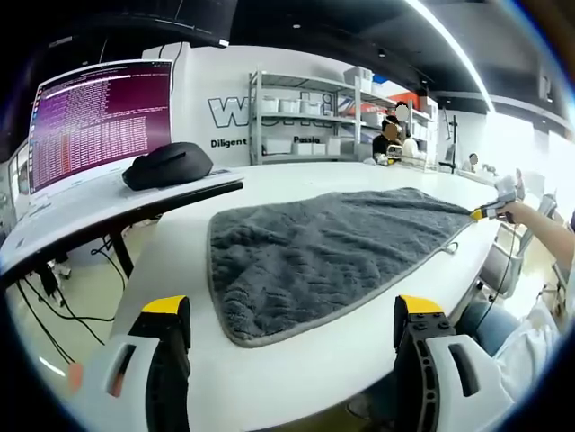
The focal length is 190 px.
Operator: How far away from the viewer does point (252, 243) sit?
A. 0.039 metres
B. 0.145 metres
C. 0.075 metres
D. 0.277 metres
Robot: D.
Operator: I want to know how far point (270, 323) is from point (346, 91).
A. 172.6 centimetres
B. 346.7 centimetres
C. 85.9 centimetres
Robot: B.
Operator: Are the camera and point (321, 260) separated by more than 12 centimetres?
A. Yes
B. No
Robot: A.
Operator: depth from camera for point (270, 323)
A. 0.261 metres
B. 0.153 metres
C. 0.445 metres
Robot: B.
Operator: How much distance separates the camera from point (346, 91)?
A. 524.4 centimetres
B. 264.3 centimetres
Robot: B.
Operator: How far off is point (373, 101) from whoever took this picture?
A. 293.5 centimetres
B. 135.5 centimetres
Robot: A.
